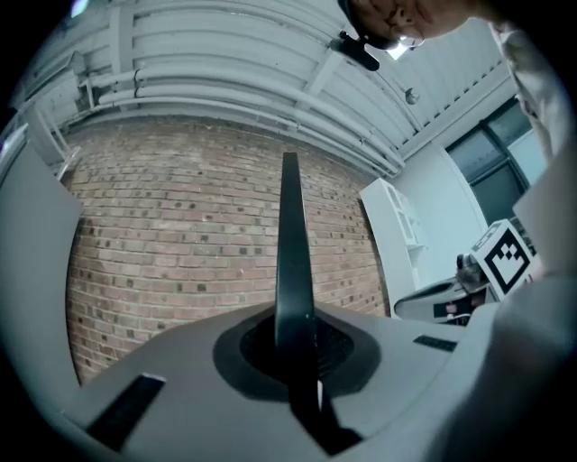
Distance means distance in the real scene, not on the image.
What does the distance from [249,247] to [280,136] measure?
1213mm

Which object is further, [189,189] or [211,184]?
[211,184]

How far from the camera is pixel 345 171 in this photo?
150.0 cm

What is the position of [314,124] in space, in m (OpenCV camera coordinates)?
(0.262, -1.090, 1.149)

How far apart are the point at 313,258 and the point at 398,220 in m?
0.782

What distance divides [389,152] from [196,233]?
7.660ft

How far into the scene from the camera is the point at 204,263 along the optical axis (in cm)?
57.9

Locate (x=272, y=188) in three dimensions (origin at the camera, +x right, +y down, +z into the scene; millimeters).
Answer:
(-108, -305, 919)

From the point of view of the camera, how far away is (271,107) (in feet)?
3.175

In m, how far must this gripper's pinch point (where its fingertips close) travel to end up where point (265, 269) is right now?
0.615

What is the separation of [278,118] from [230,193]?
3.092 feet

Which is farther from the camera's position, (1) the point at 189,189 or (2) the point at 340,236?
(2) the point at 340,236

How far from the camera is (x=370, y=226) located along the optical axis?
1264mm

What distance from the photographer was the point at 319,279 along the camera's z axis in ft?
2.633

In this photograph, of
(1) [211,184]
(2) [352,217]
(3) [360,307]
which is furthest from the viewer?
(2) [352,217]

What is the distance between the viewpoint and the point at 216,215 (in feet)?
2.259

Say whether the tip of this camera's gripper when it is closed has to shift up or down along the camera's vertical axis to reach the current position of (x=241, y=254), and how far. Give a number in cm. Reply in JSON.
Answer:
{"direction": "down", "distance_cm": 6.6}

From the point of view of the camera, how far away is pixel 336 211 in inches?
43.87

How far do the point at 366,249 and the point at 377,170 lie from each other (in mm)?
1690

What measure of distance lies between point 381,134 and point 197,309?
2881 millimetres

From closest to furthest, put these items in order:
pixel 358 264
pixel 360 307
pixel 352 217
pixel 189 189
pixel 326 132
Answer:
1. pixel 189 189
2. pixel 360 307
3. pixel 358 264
4. pixel 352 217
5. pixel 326 132

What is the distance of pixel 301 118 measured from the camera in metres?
1.093

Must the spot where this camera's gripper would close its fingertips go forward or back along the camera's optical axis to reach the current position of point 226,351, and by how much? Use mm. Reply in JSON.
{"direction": "back", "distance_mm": 67}

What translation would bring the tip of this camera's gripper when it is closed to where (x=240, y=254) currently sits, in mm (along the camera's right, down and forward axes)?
(-254, 61, 560)

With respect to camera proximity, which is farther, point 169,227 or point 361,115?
point 361,115

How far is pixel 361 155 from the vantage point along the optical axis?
62.53 inches

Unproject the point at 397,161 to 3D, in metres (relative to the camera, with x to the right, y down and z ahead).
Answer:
(1.684, -1.081, 1.630)
